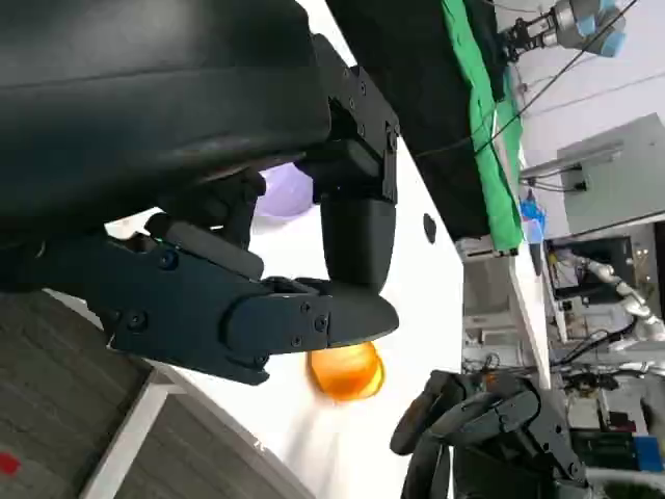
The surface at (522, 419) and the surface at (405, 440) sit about 2.6 inches from each other.
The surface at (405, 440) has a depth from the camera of 9.0 inches.
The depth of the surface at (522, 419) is 7.5 inches.
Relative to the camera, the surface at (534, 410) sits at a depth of 7.7 inches.
